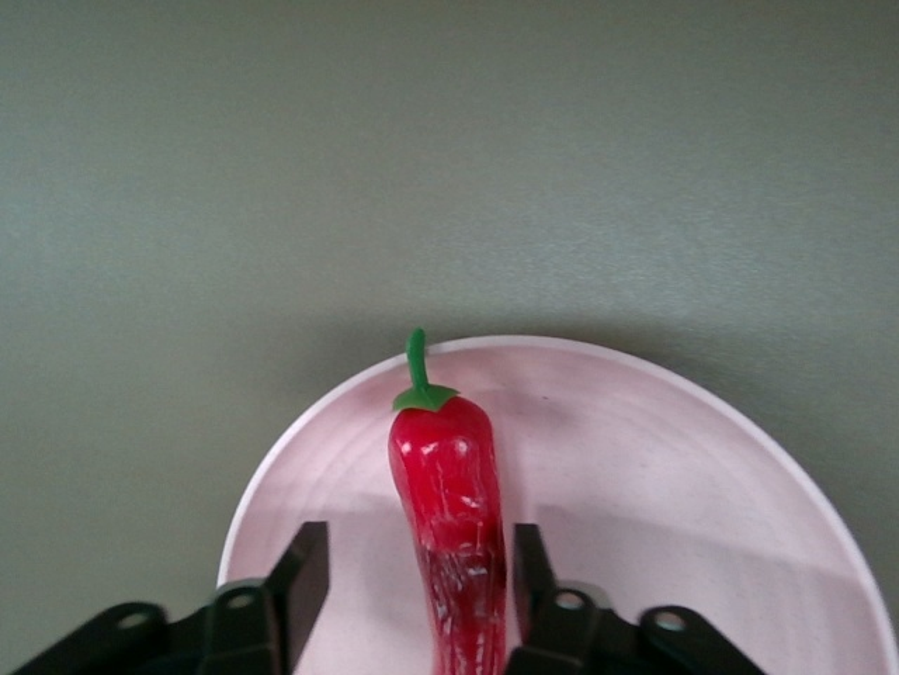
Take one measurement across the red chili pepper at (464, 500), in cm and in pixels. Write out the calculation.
Physical size ≈ 2.7 cm
Endpoints: (404, 508), (499, 496)
Size in pixels = sqrt((499 - 404)^2 + (508 - 496)^2) = 96 px
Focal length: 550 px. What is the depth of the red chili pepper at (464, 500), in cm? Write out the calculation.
Distance from the camera = focal length * physical size / size in pixels = 550 * 2.7 / 96 = 15.5 cm
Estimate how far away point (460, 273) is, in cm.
18.2
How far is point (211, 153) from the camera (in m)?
0.20
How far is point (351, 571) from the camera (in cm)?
18.5
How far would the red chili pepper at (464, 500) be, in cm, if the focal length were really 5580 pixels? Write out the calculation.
Distance from the camera = focal length * physical size / size in pixels = 5580 * 2.7 / 96 = 156.9 cm
